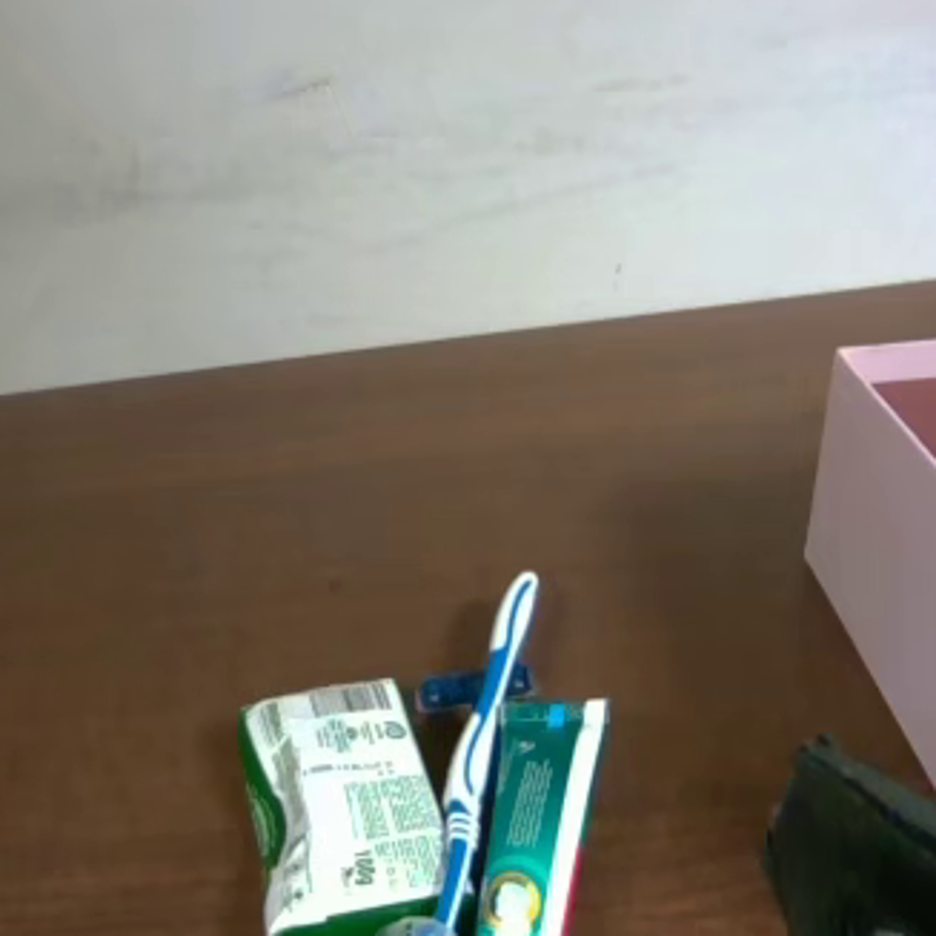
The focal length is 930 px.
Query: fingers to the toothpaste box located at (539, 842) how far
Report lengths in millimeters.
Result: 177
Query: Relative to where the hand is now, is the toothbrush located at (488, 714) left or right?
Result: right
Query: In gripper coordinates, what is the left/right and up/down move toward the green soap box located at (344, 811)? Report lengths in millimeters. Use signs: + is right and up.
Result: (4, -133)
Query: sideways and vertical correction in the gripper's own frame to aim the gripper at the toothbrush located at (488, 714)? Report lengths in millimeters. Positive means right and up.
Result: (50, -128)
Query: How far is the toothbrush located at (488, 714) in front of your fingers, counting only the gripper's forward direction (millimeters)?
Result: 162
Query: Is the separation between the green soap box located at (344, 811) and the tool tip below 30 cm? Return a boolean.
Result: true
